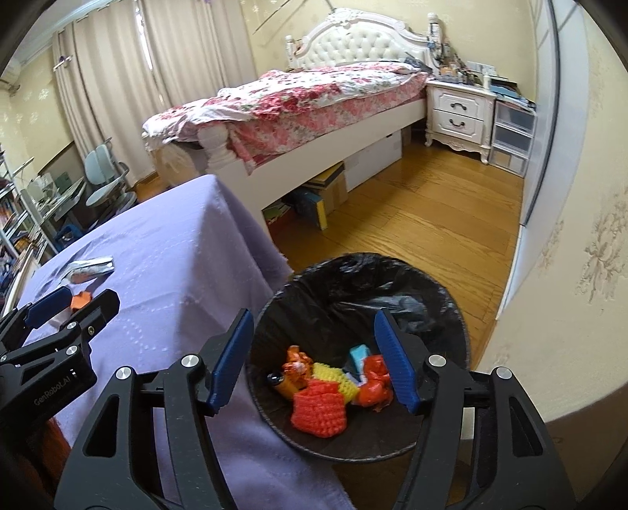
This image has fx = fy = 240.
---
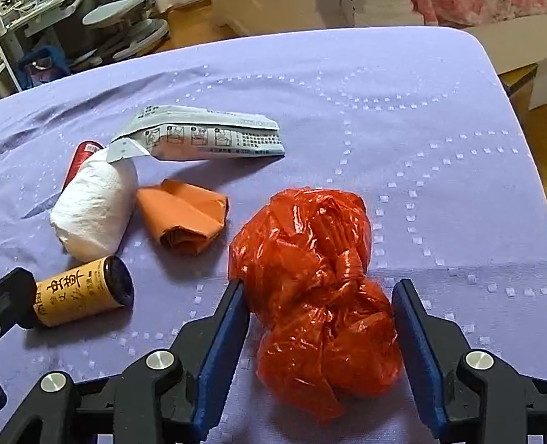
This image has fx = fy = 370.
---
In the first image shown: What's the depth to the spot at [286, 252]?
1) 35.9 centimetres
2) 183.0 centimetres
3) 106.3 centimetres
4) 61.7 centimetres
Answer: 3) 106.3 centimetres
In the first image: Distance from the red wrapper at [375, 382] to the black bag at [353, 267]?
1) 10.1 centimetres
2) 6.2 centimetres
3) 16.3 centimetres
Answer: 3) 16.3 centimetres
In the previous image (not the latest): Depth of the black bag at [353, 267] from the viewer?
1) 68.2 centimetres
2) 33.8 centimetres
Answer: 2) 33.8 centimetres
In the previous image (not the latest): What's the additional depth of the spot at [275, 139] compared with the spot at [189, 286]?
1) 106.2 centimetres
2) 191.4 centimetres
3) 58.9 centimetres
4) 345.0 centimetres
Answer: 3) 58.9 centimetres
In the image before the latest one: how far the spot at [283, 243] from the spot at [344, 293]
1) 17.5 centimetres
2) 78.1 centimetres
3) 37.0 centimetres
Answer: 2) 78.1 centimetres
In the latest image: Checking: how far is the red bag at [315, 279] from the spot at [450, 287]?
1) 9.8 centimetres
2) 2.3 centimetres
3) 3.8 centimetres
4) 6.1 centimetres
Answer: 4) 6.1 centimetres
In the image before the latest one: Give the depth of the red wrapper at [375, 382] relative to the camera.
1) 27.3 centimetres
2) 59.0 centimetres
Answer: 1) 27.3 centimetres
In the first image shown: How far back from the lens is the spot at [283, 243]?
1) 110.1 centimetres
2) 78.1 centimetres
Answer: 1) 110.1 centimetres
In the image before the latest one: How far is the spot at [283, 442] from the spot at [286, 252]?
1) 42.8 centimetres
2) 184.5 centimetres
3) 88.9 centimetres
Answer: 3) 88.9 centimetres
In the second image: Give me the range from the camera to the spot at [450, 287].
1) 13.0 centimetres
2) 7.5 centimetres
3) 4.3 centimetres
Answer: 1) 13.0 centimetres
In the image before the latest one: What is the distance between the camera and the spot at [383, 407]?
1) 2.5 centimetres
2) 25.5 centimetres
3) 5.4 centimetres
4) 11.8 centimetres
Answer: 2) 25.5 centimetres
